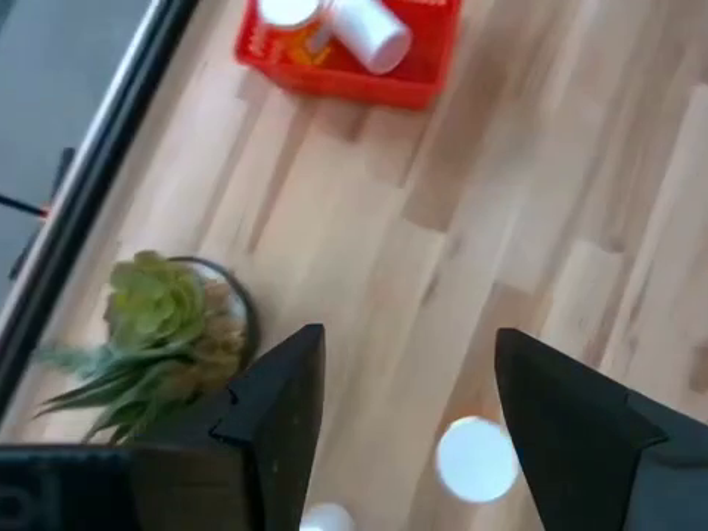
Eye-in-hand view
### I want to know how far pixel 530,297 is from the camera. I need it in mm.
338mm.

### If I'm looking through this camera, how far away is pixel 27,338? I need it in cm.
38.5cm.

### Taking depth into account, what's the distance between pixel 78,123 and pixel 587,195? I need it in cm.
151.3cm.

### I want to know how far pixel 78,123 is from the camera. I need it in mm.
1435mm.

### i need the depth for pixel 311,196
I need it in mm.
377mm.

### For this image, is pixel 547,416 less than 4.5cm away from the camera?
No.

